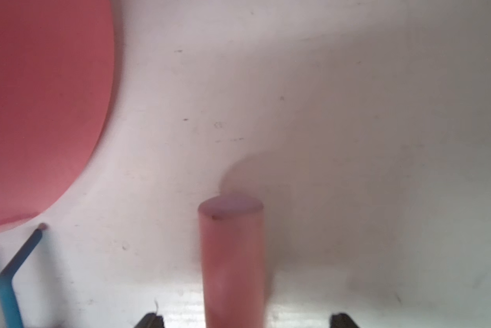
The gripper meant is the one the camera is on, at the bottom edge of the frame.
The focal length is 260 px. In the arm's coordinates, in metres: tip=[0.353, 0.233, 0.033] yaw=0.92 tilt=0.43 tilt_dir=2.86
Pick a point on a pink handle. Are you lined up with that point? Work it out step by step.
Pink handle: at (231, 269)
Where the gripper would land: (249, 325)
Gap right in the picture ≈ -0.006 m
Gap up in the picture ≈ 0.021 m
Picture right, in the arm's axes = (cos(yaw), sin(yaw)) = (cos(0.92), sin(0.92)) = (0.606, 0.796)
Picture up, in the arm's axes = (-sin(yaw), cos(yaw)) = (-0.796, 0.606)
Move = gap right * picture right + gap up * picture up = -0.006 * (0.606, 0.796) + 0.021 * (-0.796, 0.606) = (-0.020, 0.008) m
Goal = tip + move = (0.353, 0.233) + (-0.020, 0.008) = (0.333, 0.241) m
Distance to move = sqrt((-0.020)^2 + 0.008^2) = 0.022 m
Lined up (within 0.02 m)? 0.022 >= 0.02, so no
